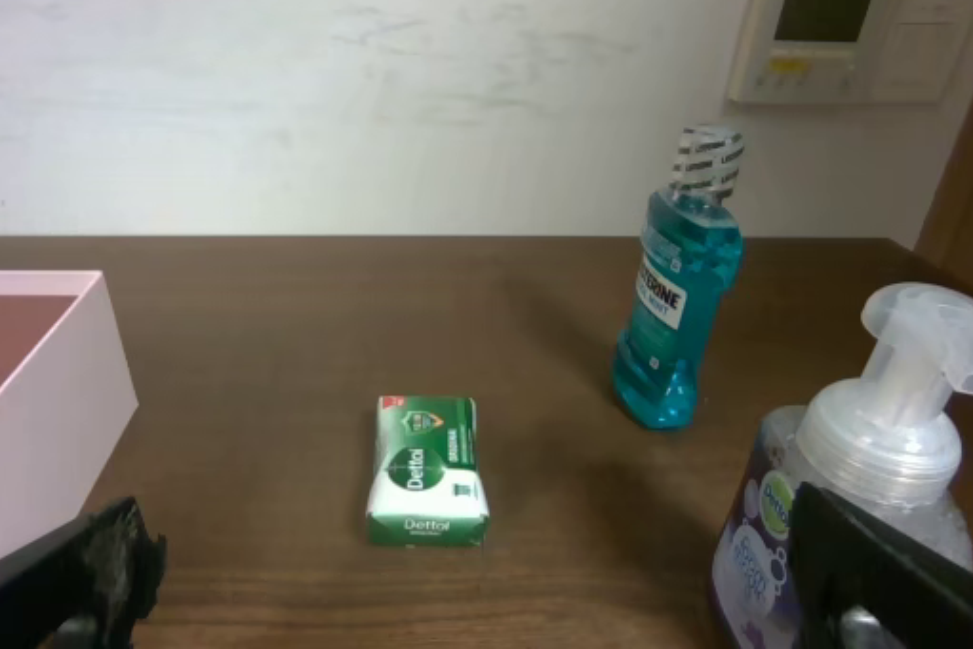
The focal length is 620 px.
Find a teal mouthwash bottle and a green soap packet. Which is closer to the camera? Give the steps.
Teal mouthwash bottle: at (692, 236), depth ~ 32.8 cm
Green soap packet: at (425, 495), depth ~ 28.9 cm
Compare the depths: 28.9 < 32.8
Answer: green soap packet
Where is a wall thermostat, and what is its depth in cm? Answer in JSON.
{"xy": [827, 12], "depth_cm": 55.0}
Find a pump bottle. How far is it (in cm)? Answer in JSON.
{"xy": [871, 446], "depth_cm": 19.2}
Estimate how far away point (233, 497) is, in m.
0.320
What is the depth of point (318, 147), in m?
0.581
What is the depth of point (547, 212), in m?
0.634
